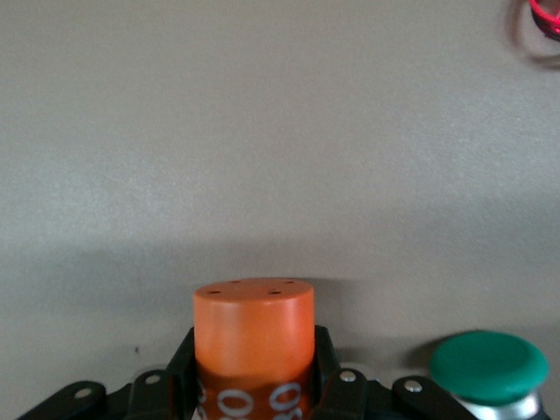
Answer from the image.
| distance camera to pixel (145, 379) | 11.5 centimetres |
| distance camera to the orange cylinder @ (254, 342) | 11.1 centimetres |
| pixel (38, 174) or pixel (45, 403) farther away | pixel (38, 174) |
| estimated 3D distance, the orange cylinder @ (254, 342) to pixel (407, 397) | 4.7 centimetres |
| pixel (38, 174) ↔ pixel (534, 298) distance | 22.6 centimetres |
| point-to-point distance pixel (45, 403)–pixel (189, 315) | 6.5 centimetres |
| camera depth of pixel (534, 298) | 14.5 centimetres |
| camera range to pixel (189, 315) | 16.1 centimetres |
